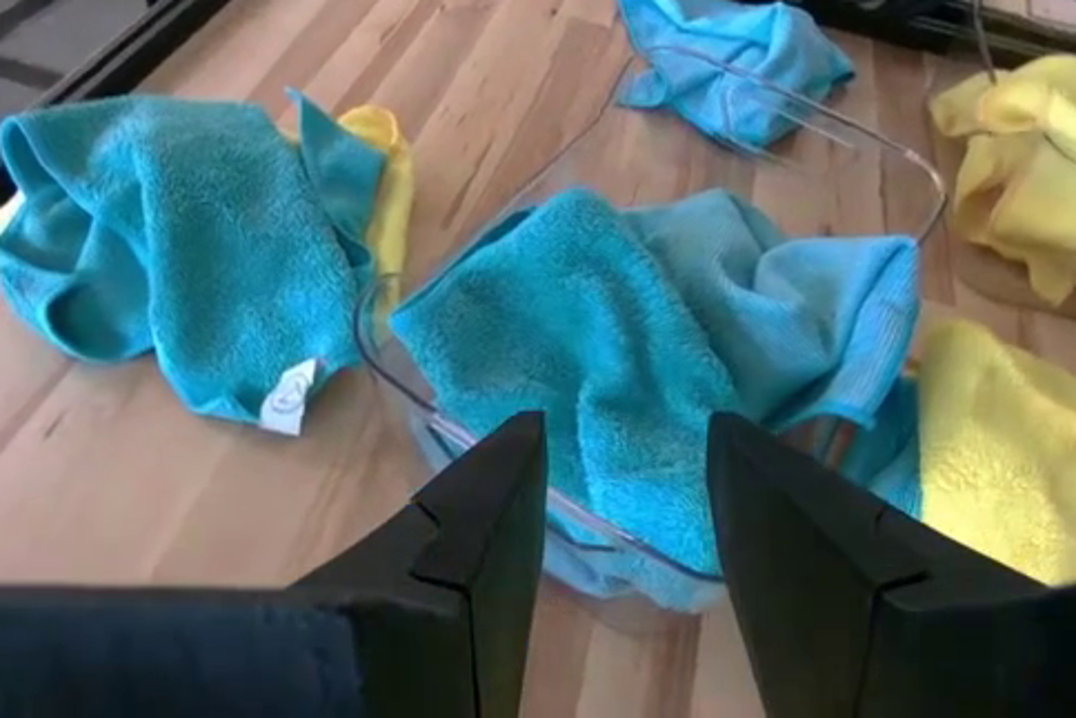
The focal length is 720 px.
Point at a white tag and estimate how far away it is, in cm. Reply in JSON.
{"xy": [281, 414], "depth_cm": 32.0}
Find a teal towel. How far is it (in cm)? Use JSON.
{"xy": [181, 252], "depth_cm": 33.5}
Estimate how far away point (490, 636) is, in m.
0.07
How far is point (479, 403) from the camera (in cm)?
27.4
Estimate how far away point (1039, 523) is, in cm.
25.8
